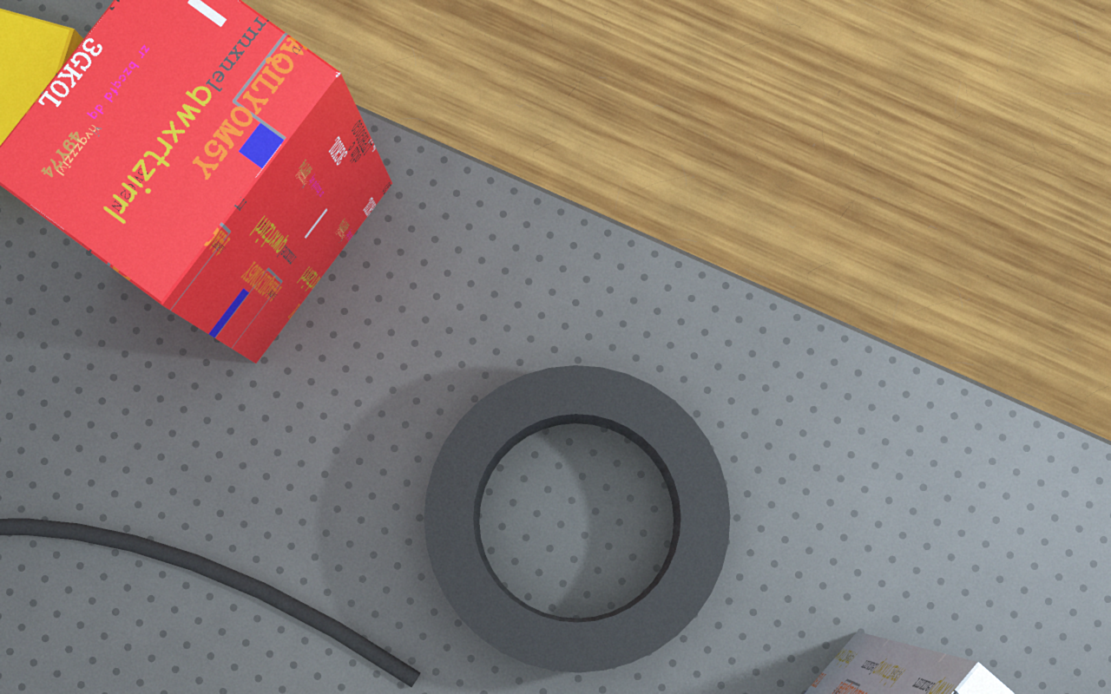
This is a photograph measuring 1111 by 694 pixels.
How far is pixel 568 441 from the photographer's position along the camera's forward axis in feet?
2.37

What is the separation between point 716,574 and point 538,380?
9.6 cm

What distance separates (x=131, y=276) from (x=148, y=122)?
4.8 cm

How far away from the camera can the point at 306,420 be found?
0.72m

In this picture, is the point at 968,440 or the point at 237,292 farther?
the point at 968,440

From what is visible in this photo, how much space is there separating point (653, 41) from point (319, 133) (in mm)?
971

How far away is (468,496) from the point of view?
26.43 inches

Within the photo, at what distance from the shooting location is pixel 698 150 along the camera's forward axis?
1518mm

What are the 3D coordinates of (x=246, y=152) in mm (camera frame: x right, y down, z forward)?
(-95, -60, 562)

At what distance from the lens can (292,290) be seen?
69.9cm

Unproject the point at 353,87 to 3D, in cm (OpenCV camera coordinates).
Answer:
(-16.8, -21.6, 152.6)

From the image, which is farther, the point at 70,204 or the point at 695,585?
the point at 695,585

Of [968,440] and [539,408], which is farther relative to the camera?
[968,440]

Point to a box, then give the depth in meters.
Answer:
[200, 162], 0.561 meters

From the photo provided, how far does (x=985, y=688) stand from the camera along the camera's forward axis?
0.50 meters

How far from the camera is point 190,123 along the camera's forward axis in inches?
22.16

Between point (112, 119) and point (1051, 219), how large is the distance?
1.09 metres

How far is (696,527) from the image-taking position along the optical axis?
669 mm
